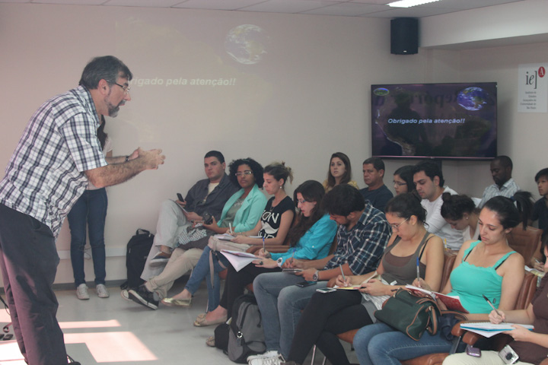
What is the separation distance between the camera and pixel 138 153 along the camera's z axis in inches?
128

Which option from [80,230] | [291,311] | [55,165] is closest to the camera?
[55,165]

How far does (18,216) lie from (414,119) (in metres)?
4.84

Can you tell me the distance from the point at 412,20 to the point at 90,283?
4.60 meters

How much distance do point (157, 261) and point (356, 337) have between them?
300 cm

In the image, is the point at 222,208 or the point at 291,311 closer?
the point at 291,311

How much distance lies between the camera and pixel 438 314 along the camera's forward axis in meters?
3.05

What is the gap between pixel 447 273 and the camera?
3.42 m

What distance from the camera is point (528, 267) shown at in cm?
368

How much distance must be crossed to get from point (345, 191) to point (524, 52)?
12.4ft

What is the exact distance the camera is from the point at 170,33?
6.23 m

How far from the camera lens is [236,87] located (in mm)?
6523

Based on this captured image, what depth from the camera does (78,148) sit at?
297cm

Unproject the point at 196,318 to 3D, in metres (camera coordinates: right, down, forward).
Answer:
(-0.66, 1.15, 5.10)

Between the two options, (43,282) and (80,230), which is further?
(80,230)

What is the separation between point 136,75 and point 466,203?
3581mm

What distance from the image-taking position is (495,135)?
6410mm

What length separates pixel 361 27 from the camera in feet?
22.8

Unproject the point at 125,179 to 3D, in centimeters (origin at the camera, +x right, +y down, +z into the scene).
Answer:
(-76, -1, 310)

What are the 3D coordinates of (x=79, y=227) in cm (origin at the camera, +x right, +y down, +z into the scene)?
(-189, 44, 585)

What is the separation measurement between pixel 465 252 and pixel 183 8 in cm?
419

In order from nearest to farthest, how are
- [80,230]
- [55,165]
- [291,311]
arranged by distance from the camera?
[55,165] < [291,311] < [80,230]
